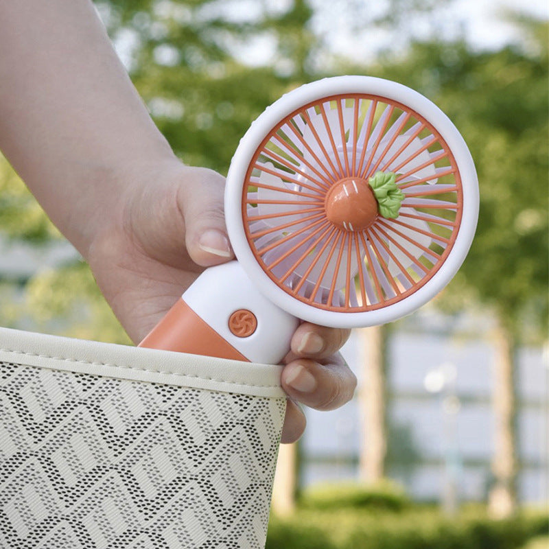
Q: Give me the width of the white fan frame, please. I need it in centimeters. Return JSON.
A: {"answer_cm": 9.3}
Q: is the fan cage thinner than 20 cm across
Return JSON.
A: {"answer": true}
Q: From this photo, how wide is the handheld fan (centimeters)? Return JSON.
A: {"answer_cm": 9.1}
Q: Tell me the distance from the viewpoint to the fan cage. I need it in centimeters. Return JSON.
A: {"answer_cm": 50.6}
